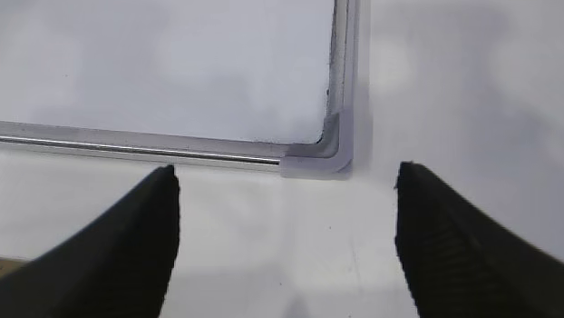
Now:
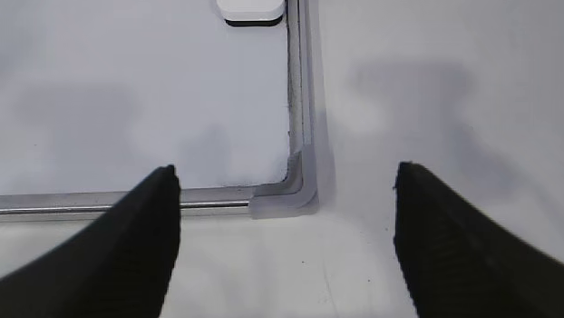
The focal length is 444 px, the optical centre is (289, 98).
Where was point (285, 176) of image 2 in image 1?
[319, 138]
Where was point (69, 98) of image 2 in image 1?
[102, 30]
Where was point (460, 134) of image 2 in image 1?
[514, 112]
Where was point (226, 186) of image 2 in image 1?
[257, 140]
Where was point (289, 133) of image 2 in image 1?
[328, 92]
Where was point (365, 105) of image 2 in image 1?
[413, 69]
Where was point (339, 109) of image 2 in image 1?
[384, 71]
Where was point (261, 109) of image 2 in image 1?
[300, 62]
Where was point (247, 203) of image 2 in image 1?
[278, 161]
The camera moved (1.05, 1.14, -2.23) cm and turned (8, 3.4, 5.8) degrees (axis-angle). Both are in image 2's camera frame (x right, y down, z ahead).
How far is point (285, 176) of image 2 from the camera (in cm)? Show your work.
Same point in image 1: (319, 138)
Lens distortion: small
With the camera's turn undone = (319, 138) rotated by (-8, -3.4, -5.8) degrees = (300, 199)
Parallax in y = 199 - 176 = 23 px
Pixels from centre = 199 - 98 = 101 px
Depth = (focal length · move down - pixels from centre · move ahead) / parallax = (444 · 1.14 - 101 · (-2.23)) / 23 = (506.16 - (-225.23)) / 23 = 731.39 / 23 = 31.8 cm
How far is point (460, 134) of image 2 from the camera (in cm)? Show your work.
Same point in image 1: (514, 112)
Lens distortion: small
With the camera's turn undone = (514, 112) rotated by (-8, -3.4, -5.8) degrees = (487, 152)
Parallax in x = 487 - 460 = 27 px
Pixels from centre = 487 - 289 = 198 px
Depth = (focal length · move right - pixels from centre · move ahead) / parallax = (444 · 1.05 - 198 · (-2.23)) / 27 = (466.2 - (-441.54)) / 27 = 907.74 / 27 = 33.6 cm
